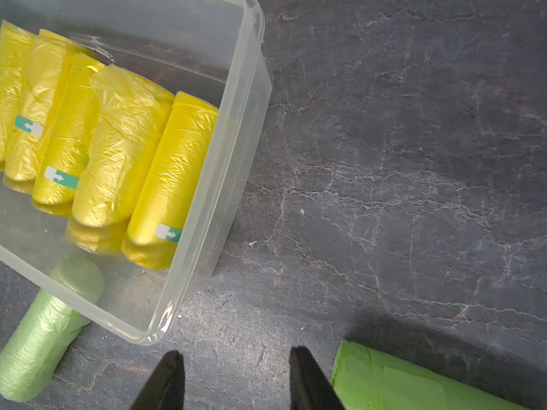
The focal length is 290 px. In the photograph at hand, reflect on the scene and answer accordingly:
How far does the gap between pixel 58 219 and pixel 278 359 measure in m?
0.27

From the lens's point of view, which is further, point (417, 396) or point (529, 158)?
point (529, 158)

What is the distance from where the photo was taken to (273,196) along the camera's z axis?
244mm

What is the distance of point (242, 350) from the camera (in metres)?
0.25

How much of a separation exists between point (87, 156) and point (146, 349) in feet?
0.58

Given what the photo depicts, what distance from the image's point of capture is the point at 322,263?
236mm

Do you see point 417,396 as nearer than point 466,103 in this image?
Yes

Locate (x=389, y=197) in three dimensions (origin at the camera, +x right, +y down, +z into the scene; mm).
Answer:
(82, -5, 226)

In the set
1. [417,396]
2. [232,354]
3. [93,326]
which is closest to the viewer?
[417,396]

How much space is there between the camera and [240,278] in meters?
0.25

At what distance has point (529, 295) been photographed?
0.21m

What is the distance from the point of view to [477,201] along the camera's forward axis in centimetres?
21.6

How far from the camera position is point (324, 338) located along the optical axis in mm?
236

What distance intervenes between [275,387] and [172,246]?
0.14 meters

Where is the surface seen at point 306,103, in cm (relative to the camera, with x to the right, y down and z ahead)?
(2.4, -7.5, 23.8)

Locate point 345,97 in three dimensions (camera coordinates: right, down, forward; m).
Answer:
(0.052, -0.075, 0.232)

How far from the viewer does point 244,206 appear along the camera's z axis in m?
0.25

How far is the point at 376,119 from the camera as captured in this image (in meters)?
0.23

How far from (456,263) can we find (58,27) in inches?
16.80

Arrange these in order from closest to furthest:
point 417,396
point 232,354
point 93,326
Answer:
point 417,396 → point 232,354 → point 93,326

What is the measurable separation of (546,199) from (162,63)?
11.99 inches

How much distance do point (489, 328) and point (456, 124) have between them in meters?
0.13

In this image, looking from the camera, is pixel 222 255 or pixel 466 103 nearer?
pixel 466 103
